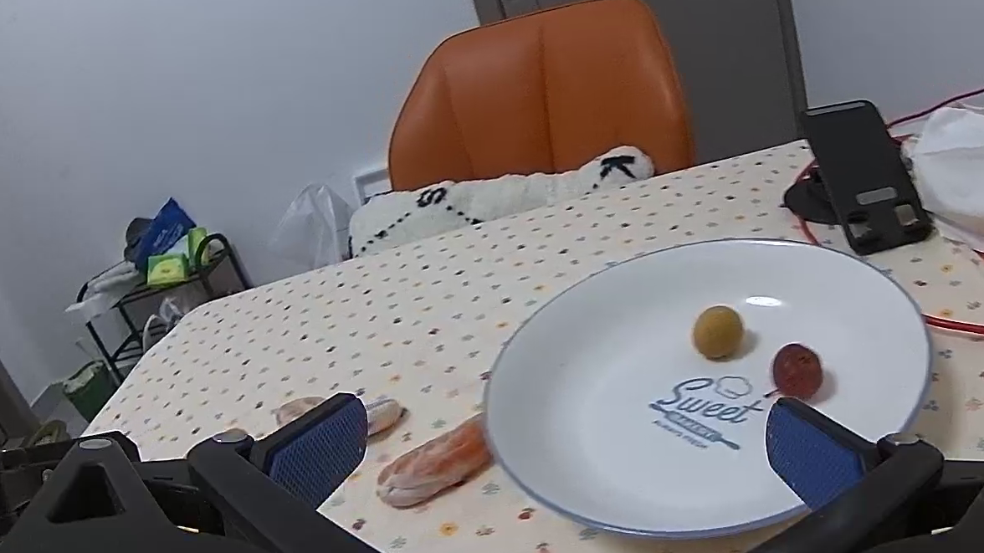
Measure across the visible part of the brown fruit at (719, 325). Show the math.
Physical size ≈ 2.8 cm
Edge pixels: (709, 358), (726, 306)
Size in pixels = √((726 - 709)² + (358 - 306)²) = 55 px
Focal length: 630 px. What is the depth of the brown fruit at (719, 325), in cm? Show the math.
Depth = focal length × physical size / size in pixels = 630 × 2.8 / 55 = 32.1 cm
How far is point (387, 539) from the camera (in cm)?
26.7
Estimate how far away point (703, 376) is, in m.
0.31
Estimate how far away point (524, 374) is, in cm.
31.5
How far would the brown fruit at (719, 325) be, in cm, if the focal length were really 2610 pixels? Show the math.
Depth = focal length × physical size / size in pixels = 2610 × 2.8 / 55 = 132.9 cm
